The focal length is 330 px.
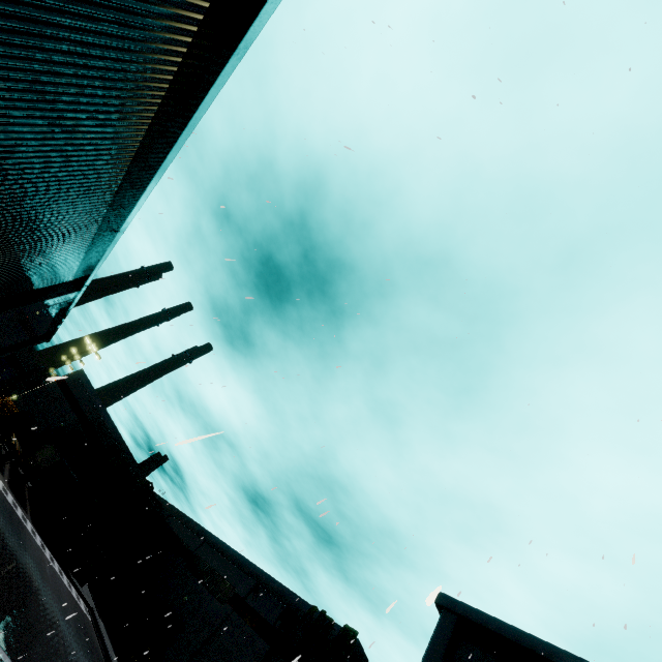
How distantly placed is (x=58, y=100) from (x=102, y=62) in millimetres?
414

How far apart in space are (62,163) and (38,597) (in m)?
26.0

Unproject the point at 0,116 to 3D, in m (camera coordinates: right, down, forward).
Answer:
(-1.98, -1.29, 1.98)

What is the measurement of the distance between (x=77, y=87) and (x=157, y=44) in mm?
562

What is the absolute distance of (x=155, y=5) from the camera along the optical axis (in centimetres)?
170

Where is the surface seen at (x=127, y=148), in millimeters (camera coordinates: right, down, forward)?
(-1738, -1561, 2830)

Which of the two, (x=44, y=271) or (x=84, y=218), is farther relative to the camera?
(x=44, y=271)

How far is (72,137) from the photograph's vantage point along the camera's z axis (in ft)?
7.93

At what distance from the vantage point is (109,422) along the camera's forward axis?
50031 millimetres

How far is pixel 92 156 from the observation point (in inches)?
108

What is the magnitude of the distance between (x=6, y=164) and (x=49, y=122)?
586 mm

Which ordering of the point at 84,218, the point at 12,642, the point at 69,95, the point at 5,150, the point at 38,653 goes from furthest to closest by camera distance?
the point at 38,653
the point at 12,642
the point at 84,218
the point at 5,150
the point at 69,95

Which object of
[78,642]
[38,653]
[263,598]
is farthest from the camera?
[263,598]

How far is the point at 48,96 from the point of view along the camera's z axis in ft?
6.51

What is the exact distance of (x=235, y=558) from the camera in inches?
1265

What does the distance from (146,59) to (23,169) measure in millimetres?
1418

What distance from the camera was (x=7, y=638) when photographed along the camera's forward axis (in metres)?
11.7

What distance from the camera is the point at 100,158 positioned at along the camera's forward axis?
9.25 ft

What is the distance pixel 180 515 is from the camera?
4303 cm

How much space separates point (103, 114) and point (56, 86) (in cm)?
39

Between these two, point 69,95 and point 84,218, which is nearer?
point 69,95

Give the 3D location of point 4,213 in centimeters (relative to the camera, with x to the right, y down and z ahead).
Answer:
(-302, -108, 306)

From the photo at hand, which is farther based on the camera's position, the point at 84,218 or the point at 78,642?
the point at 78,642
